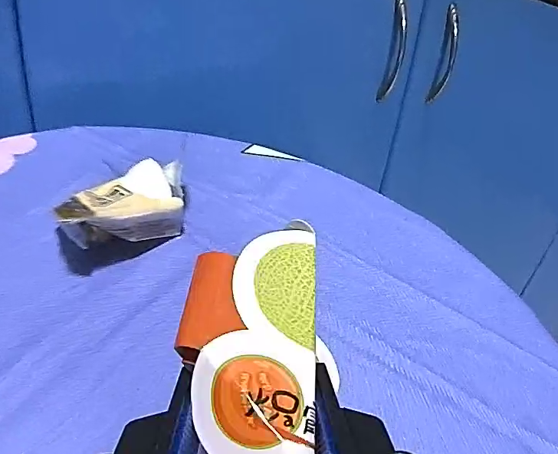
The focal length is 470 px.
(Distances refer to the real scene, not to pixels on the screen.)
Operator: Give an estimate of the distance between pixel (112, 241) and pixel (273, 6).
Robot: Somewhere around 251 mm.
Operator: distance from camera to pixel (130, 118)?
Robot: It's about 417 mm away.
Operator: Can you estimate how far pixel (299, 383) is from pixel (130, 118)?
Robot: approx 372 mm
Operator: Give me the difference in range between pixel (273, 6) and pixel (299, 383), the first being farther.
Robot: Roughly 276 mm.
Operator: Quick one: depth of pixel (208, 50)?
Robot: The camera is 393 mm from pixel (208, 50).
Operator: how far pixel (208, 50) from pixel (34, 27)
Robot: About 156 mm, straight-line.
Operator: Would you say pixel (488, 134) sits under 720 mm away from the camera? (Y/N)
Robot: Y
